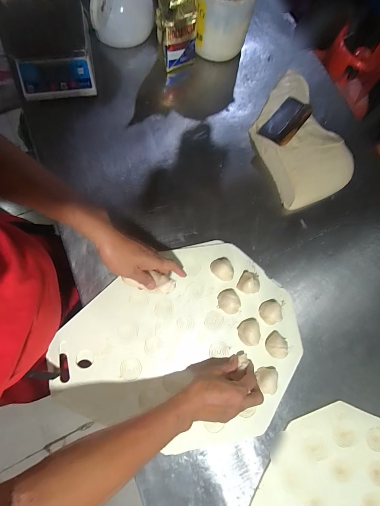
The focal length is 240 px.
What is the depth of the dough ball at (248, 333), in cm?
50.5
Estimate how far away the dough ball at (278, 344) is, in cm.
50.2
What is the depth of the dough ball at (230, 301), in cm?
51.4
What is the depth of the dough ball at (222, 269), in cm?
52.3
